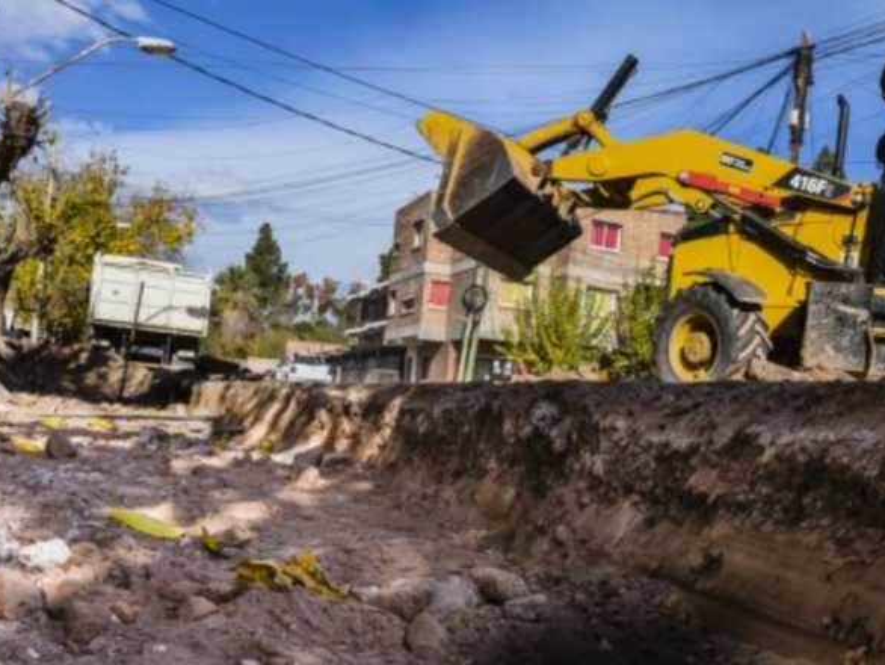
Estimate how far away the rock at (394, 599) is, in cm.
457.0
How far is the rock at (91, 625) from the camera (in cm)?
381.7
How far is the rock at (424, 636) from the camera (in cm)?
409.0
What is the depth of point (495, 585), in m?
4.766
